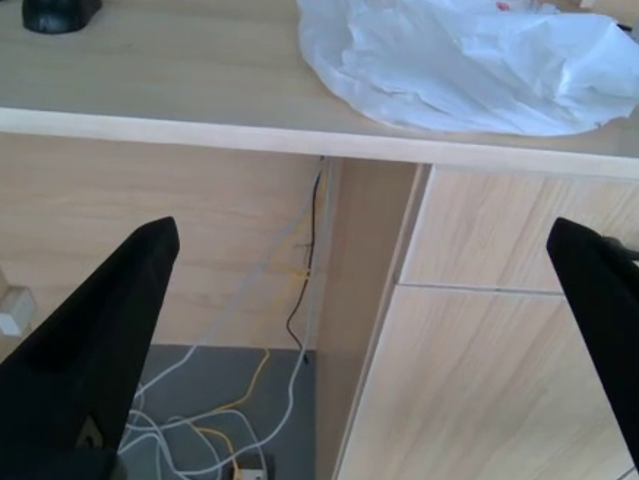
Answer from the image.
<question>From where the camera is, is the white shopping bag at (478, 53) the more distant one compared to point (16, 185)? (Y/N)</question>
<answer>N</answer>
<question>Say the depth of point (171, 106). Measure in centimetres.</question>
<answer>33.1cm</answer>
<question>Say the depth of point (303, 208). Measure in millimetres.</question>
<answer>921mm</answer>
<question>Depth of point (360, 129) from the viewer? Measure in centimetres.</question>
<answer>32.5cm</answer>
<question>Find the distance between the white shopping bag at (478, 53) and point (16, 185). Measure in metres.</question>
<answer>0.885m</answer>
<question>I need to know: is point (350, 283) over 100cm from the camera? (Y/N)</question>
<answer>N</answer>
